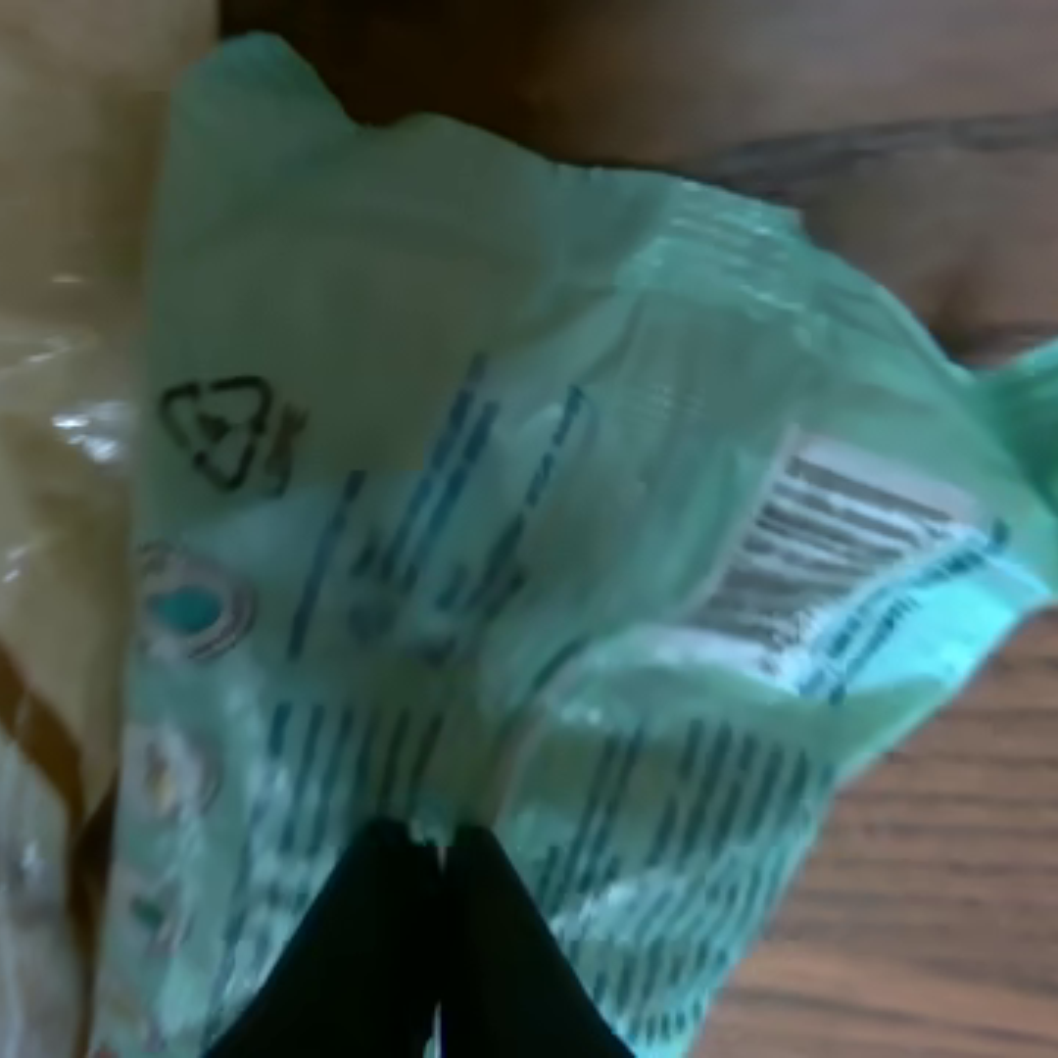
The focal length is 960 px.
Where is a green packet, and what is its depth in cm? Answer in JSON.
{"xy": [603, 524], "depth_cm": 7.5}
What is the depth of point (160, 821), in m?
0.093
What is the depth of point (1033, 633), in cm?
10.5
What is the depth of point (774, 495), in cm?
7.2
